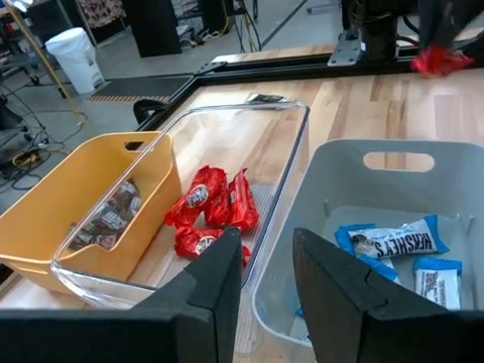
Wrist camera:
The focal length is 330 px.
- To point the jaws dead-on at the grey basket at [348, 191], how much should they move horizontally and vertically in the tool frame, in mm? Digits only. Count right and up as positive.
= +100, -63
